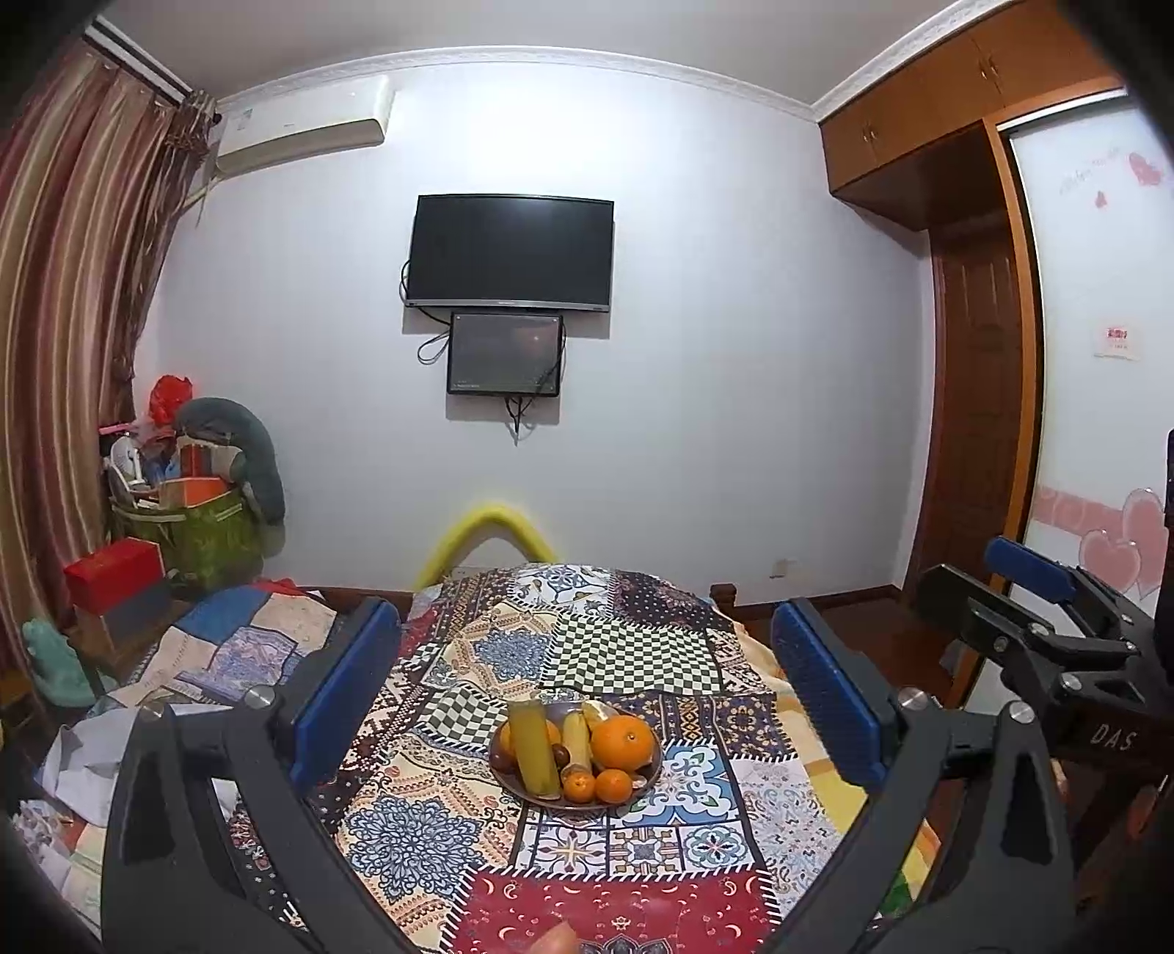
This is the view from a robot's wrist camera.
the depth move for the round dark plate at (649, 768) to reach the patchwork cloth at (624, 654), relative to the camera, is farther
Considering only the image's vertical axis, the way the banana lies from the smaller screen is down.
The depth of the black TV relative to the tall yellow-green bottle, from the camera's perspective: farther.
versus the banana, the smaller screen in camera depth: farther
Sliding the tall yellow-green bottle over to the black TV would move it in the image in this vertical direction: up.
